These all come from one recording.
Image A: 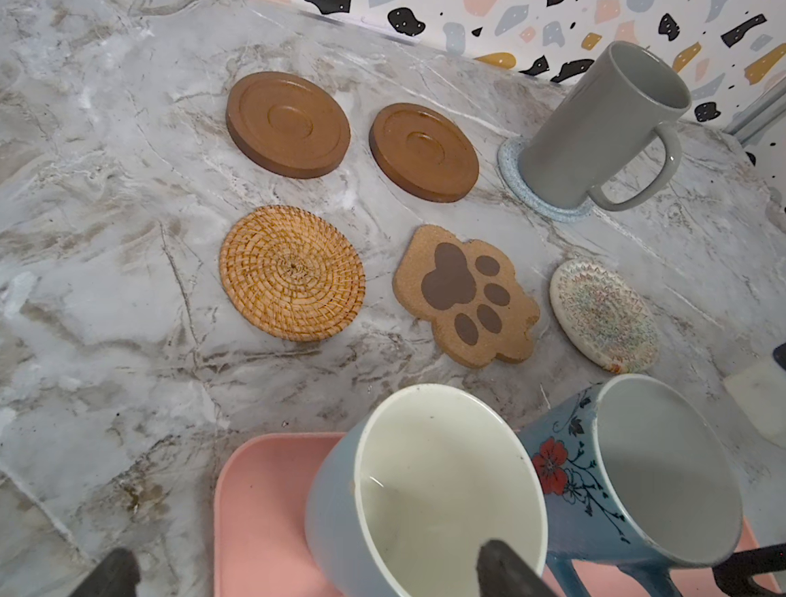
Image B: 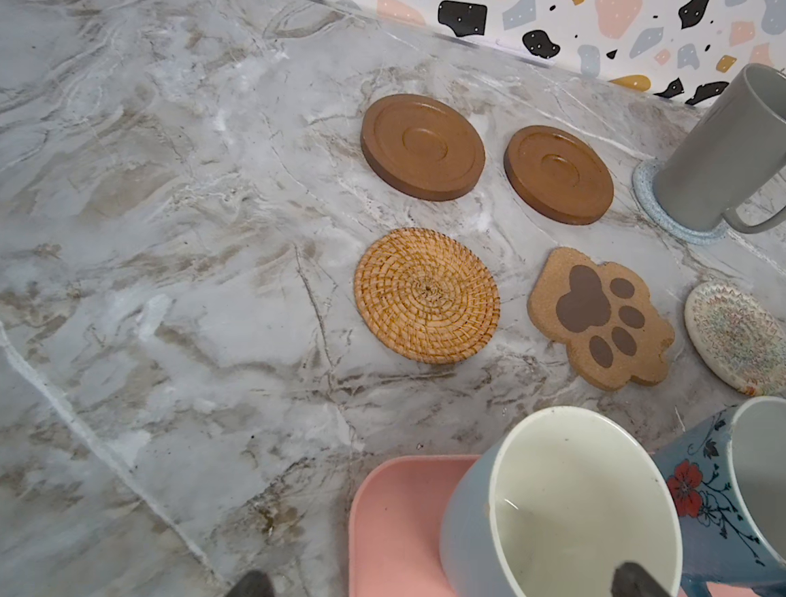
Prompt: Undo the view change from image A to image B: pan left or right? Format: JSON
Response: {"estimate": "right"}

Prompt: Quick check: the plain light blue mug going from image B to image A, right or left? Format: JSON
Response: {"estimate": "left"}

